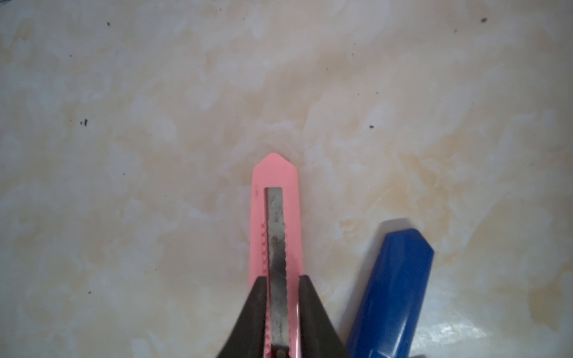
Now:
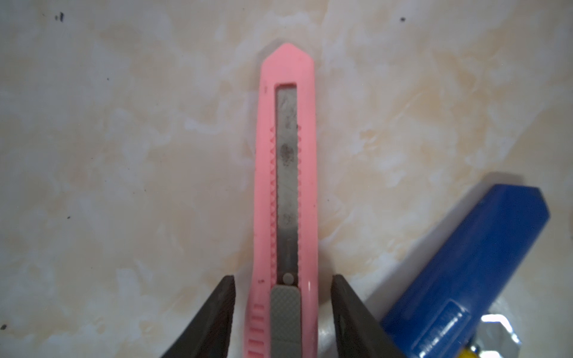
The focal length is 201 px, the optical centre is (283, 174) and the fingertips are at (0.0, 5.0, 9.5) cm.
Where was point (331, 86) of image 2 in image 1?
[313, 182]
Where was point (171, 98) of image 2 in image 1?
[177, 191]
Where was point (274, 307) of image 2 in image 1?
out of view
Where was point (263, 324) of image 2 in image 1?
out of view
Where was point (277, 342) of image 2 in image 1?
out of view
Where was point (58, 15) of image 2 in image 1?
[83, 121]
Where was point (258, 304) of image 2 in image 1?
out of view
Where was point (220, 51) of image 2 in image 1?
[219, 152]
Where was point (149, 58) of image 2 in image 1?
[159, 157]
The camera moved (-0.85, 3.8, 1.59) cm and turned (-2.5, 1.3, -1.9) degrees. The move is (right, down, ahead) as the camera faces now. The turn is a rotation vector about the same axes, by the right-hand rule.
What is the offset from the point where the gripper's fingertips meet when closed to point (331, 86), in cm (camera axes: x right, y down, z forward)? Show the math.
In image 1: (313, 182)
Lens distortion: small
With the camera's turn undone = (313, 182) rotated by (2.5, -1.3, 1.9) degrees = (308, 174)
Shift in y = 174 - 86 = 88 px
Pixels from centre = 174 - 174 = 0 px
Depth = (focal length * move down - pixels from centre * move ahead) / shift = (201 * 3.8 - 0 * 1.59) / 88 = (763.8 - 0) / 88 = 763.8 / 88 = 8.7 cm
Right of the camera ≈ 2.1 cm
Down from the camera ≈ -3.6 cm
From the fingertips = (right, down, depth) - fingertips = (2.1, -3.6, 8.7) - (0.0, 5.0, 9.5) = (2.1, -8.6, -0.8) cm
Would closing now pinch that exact spot? no
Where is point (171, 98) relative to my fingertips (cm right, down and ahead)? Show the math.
In image 1: (177, 191)
Lens distortion: small, but non-square pixels can throw off triangulation
Estimated depth ≈ 10.2 cm
Right of the camera ≈ -5.7 cm
Down from the camera ≈ -3.6 cm
From the fingertips = (right, down, depth) - fingertips = (-5.7, -3.6, 10.2) - (0.0, 5.0, 9.5) = (-5.7, -8.6, 0.7) cm
Would closing now pinch that exact spot? no
